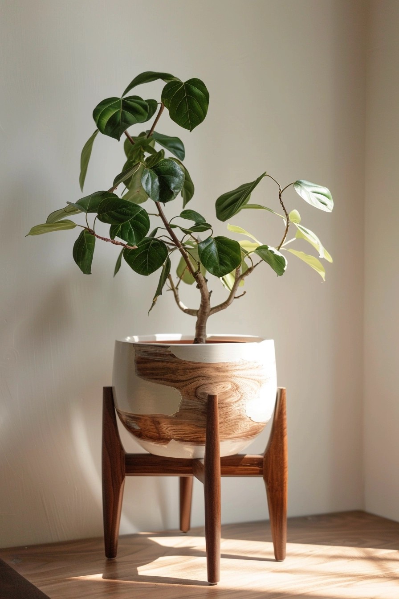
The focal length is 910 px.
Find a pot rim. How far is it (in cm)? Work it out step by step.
Pixel: (189, 339)
Endpoints: (115, 340), (271, 339)
Apparent size = √((271 - 115)² + (340 - 339)²) = 156 px
Real size ≈ 25.6 cm
Distance = focal length × real size / apparent size = 910 × 25.6 / 156 = 149.3 cm
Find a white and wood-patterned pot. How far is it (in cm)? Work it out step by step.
Pixel: (186, 386)
Endpoints: (113, 393), (276, 387)
Apparent size = √((276 - 113)² + (393 - 387)²) = 163 px
Real size ≈ 23.9 cm
Distance = focal length × real size / apparent size = 910 × 23.9 / 163 = 133.4 cm
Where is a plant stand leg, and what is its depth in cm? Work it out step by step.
Pixel: (213, 490)
Endpoints: (211, 395), (213, 584)
Apparent size = √((213 - 211)² + (584 - 395)²) = 189 px
Real size ≈ 26.9 cm
Distance = focal length × real size / apparent size = 910 × 26.9 / 189 = 129.5 cm
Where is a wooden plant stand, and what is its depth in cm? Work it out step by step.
Pixel: (203, 473)
Endpoints: (102, 473), (285, 482)
Apparent size = √((285 - 102)² + (482 - 473)²) = 183 px
Real size ≈ 28.3 cm
Distance = focal length × real size / apparent size = 910 × 28.3 / 183 = 140.7 cm
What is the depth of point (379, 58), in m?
1.71
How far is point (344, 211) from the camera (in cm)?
172.8
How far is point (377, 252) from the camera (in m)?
1.71
